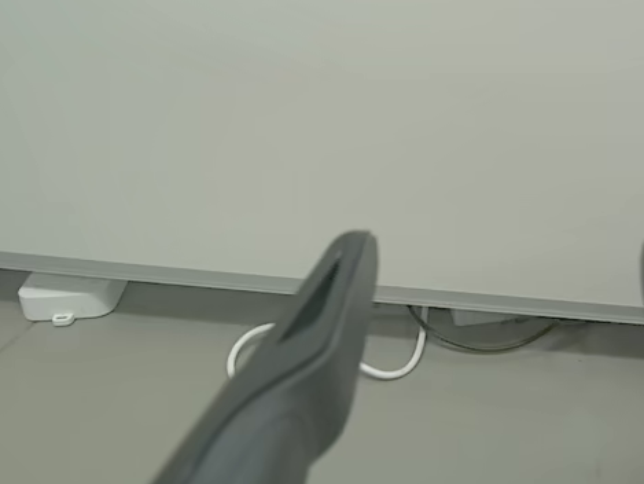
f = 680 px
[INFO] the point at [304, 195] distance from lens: 0.661 m.
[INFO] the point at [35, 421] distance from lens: 0.704 m.
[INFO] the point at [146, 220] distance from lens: 0.735 m.
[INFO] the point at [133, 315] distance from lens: 0.830 m.
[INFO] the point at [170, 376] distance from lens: 0.736 m.
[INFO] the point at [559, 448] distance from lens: 0.582 m.
